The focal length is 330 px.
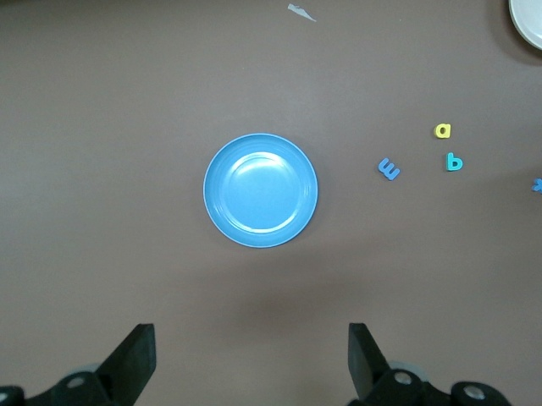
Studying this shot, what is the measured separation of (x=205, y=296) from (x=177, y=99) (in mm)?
362

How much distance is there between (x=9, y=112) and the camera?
0.591 metres

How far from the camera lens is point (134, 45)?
1.886 feet

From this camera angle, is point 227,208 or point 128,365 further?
point 227,208

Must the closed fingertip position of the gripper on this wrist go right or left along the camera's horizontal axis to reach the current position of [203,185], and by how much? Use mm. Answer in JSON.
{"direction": "left", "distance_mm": 116}

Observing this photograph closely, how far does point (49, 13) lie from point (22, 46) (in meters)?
0.077

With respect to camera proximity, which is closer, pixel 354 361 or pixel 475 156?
pixel 354 361

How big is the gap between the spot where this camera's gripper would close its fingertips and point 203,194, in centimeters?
45.4

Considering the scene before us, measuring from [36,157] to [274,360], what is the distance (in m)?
0.581

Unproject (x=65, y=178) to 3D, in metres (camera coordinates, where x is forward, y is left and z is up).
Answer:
(0.599, 0.383, 0.051)

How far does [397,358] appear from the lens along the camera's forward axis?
61.1 cm

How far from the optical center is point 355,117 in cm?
57.6

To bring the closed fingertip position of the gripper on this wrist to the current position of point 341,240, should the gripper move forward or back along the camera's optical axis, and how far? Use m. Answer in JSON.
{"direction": "forward", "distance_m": 0.431}

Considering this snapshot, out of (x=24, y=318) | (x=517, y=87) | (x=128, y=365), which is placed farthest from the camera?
(x=24, y=318)

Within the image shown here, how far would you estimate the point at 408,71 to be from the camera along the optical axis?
0.566 metres

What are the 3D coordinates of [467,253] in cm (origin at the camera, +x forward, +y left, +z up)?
(59.1, -35.2, -8.5)

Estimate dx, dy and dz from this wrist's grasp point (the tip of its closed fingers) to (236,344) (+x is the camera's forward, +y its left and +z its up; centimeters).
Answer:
(45.3, 5.9, -19.9)

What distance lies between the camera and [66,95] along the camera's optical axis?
586mm

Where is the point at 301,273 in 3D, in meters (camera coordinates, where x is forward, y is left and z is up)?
(0.602, -0.052, -0.123)

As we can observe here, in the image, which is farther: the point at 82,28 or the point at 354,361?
the point at 82,28

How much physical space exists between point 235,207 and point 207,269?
12.7 centimetres

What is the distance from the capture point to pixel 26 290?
0.620 meters

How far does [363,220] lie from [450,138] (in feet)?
0.684

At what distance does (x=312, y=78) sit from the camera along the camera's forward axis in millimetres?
572

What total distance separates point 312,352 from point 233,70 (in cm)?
53.4

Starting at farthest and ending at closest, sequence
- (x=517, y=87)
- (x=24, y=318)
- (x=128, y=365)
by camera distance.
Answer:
(x=24, y=318), (x=517, y=87), (x=128, y=365)

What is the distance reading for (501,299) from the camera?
596 millimetres
